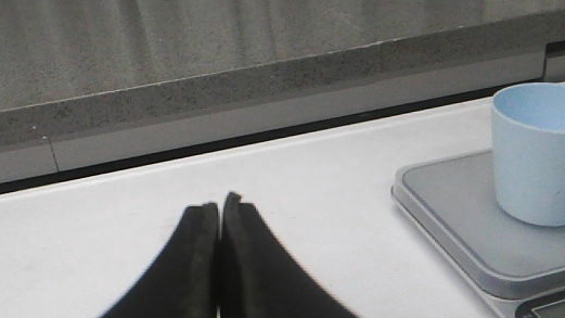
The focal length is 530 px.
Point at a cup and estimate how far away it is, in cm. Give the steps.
Position in the image: (527, 110)
Edges: (528, 84), (528, 223)
Apparent span = 223 - 84 = 139 px
Physical span: about 9.9 cm
Depth = focal length * physical span / apparent span = 530 * 9.9 / 139 = 37.7 cm
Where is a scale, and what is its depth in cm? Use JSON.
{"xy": [511, 259], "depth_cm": 35.4}
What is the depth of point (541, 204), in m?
0.366
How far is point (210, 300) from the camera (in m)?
0.088
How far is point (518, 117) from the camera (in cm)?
39.0
